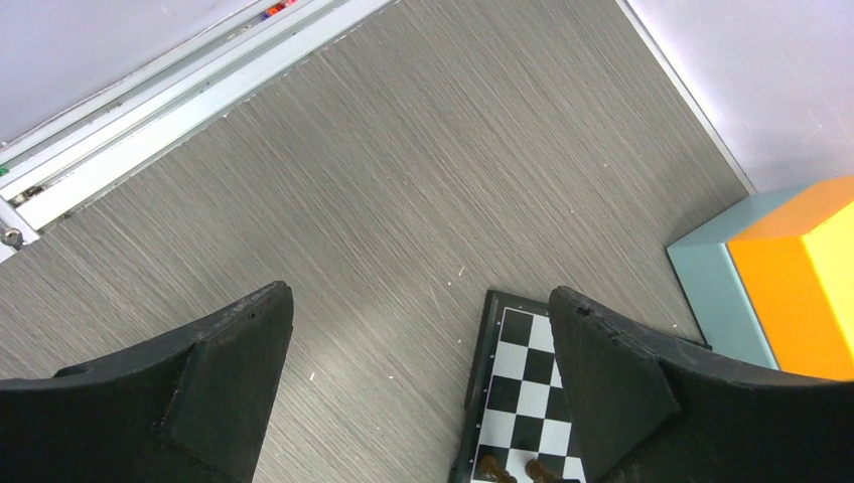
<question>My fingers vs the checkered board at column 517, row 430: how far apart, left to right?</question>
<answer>right: 8.7 centimetres</answer>
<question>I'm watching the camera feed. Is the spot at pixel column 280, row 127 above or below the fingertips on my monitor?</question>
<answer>above</answer>
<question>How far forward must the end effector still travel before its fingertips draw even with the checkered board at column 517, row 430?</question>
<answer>4.6 centimetres</answer>
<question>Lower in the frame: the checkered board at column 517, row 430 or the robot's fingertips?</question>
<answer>the checkered board at column 517, row 430</answer>
